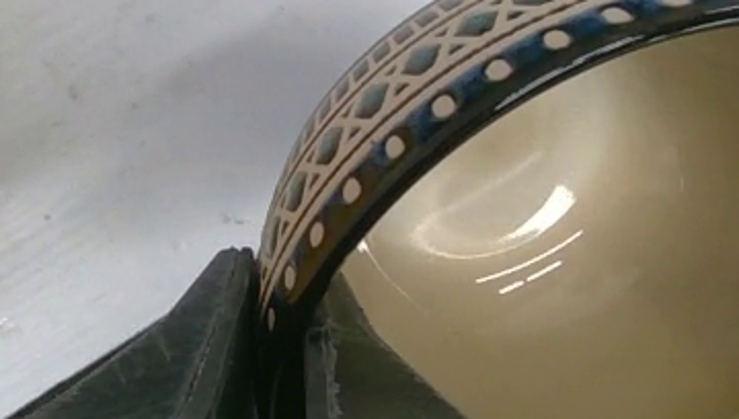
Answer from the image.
Prompt: How much larger is the depth of the spot at (518, 253) than that of the spot at (345, 352)? Measure in centimetres. Round it. Reply in plain English.
Response: That's about 8 centimetres.

Prompt: Which object lies further away from the lens, the spot at (454, 245) or the spot at (374, 175)? Reply in plain English.
Response: That would be the spot at (454, 245).

Prompt: From this vantage point, how far off is the spot at (298, 70)? Measure in centimetres. Round it. Reply in plain English.
Response: That's 27 centimetres.

Prompt: ok so the spot at (159, 99) and the spot at (358, 370), which one is further away from the camera in this shot
Reply in plain English.
Response: The spot at (159, 99), it's more distant.

Prompt: Straight-line distance, the spot at (454, 245) to the spot at (159, 99)? Measure in centimetres. Round it. Reply in plain English.
Response: Just about 11 centimetres.

